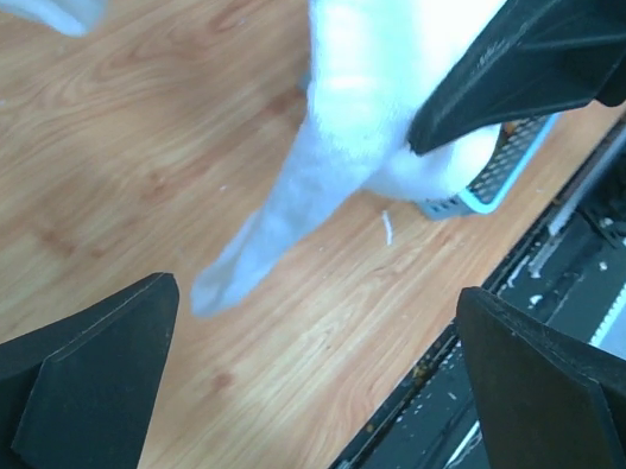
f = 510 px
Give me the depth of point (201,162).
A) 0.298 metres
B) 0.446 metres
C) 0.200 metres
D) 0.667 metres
B

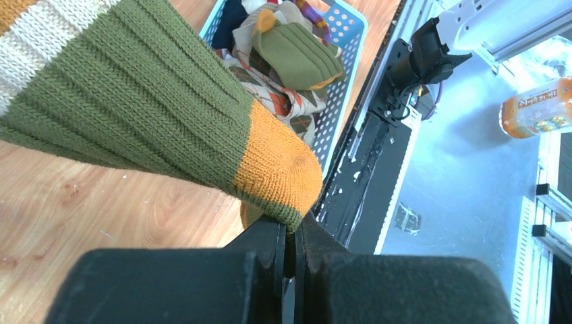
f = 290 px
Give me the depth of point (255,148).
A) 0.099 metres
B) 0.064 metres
A

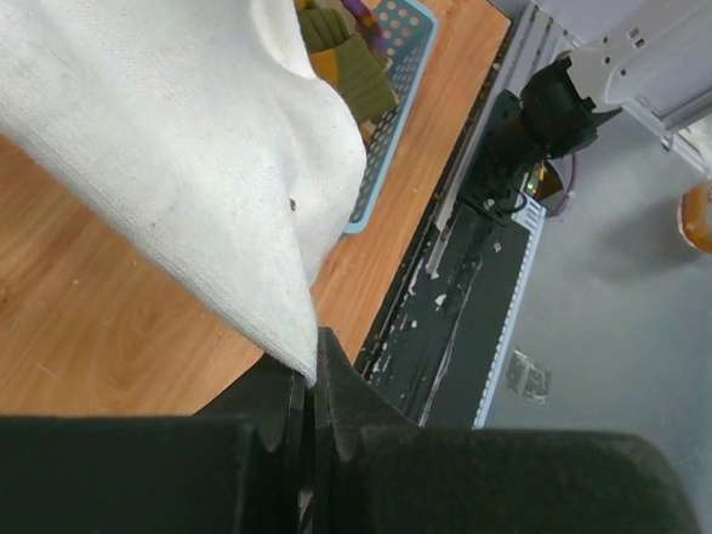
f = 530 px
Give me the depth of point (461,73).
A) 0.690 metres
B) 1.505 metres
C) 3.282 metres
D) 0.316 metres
A

